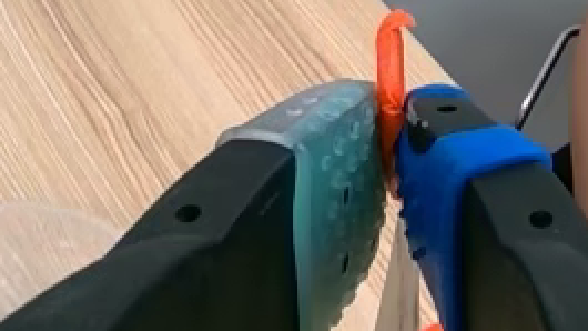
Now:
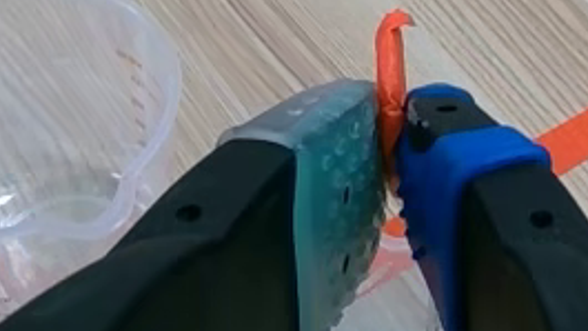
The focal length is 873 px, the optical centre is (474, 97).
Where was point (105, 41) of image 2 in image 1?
[88, 252]
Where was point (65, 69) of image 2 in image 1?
[49, 269]
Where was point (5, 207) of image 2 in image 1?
out of view
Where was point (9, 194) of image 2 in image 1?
out of view
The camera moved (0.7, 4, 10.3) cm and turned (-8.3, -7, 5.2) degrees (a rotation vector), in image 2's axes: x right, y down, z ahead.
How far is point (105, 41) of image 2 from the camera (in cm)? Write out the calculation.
In image 1: (88, 252)
Lens distortion: small
Without the rotation = (88, 252) rotated by (8.3, 7, -5.2) degrees = (224, 148)
Parallax in x = 224 - 105 = 119 px
Pixels from centre = 224 - 474 = -250 px
Depth = (focal length · move right - pixels from centre · move ahead) / parallax = (873 · 0.7 - (-250) · 10.3) / 119 = (611.1 - (-2575)) / 119 = 3186.1 / 119 = 26.8 cm
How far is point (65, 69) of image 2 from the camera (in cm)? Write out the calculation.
In image 1: (49, 269)
Lens distortion: small
Without the rotation = (49, 269) rotated by (8.3, 7, -5.2) degrees = (191, 166)
Parallax in x = 191 - 65 = 126 px
Pixels from centre = 191 - 474 = -283 px
Depth = (focal length · move right - pixels from centre · move ahead) / parallax = (873 · 0.7 - (-283) · 10.3) / 126 = (611.1 - (-2914.9)) / 126 = 3526 / 126 = 28.0 cm
